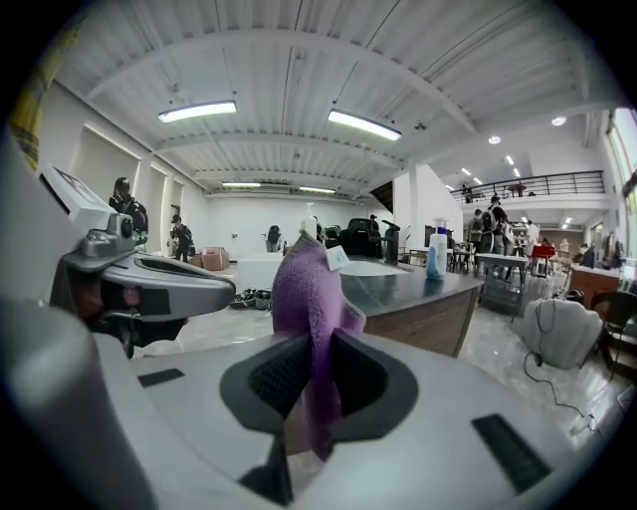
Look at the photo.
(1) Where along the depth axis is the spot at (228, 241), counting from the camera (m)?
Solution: 4.97
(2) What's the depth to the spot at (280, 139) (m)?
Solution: 2.41
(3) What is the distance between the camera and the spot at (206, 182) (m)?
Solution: 4.08
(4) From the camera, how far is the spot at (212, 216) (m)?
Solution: 4.69
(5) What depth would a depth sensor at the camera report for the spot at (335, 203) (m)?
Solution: 5.42
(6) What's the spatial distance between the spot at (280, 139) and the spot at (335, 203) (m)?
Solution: 3.29
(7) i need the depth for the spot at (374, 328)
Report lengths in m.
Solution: 0.21
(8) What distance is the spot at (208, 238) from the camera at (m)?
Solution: 4.78
